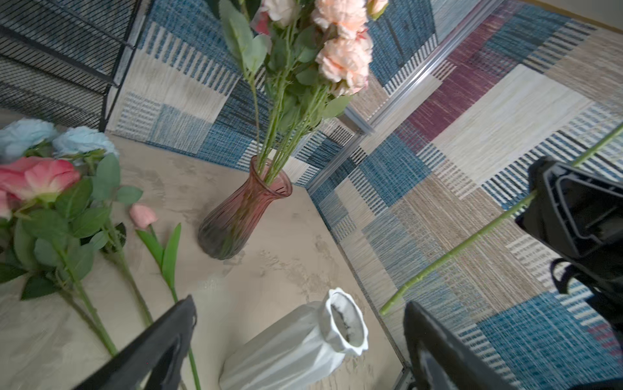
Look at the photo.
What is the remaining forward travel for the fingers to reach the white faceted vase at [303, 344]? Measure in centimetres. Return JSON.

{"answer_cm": 8.7}

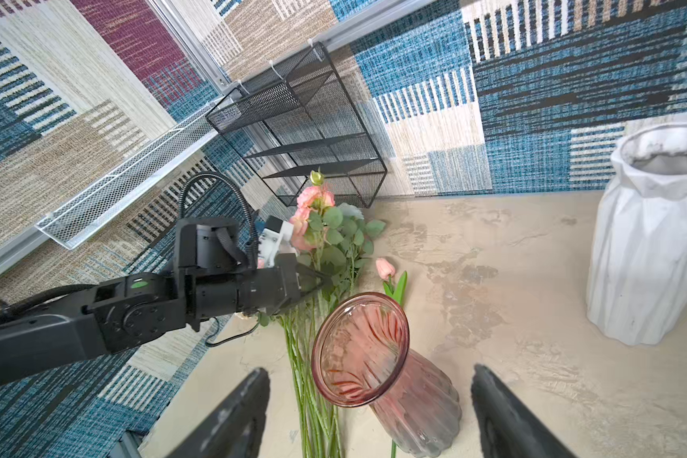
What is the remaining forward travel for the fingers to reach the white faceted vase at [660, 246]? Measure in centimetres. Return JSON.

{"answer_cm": 13.3}

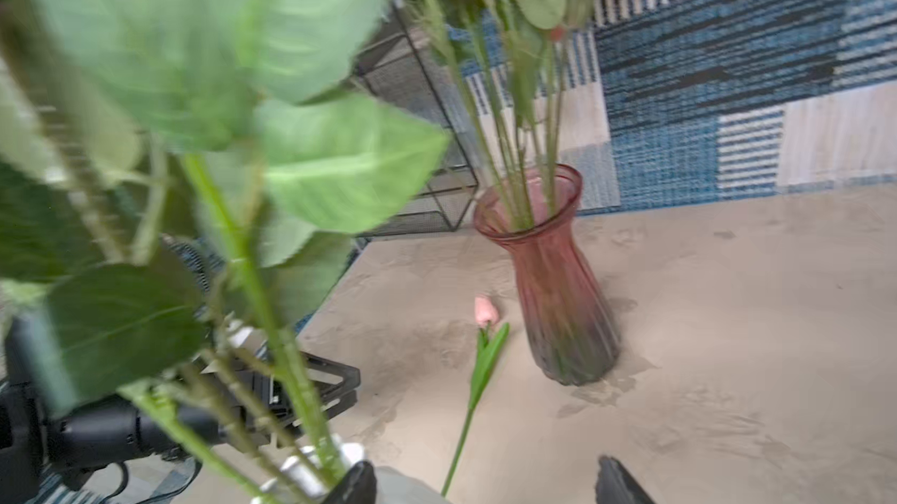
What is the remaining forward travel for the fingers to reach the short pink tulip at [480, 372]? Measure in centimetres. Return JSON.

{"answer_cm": 31.5}

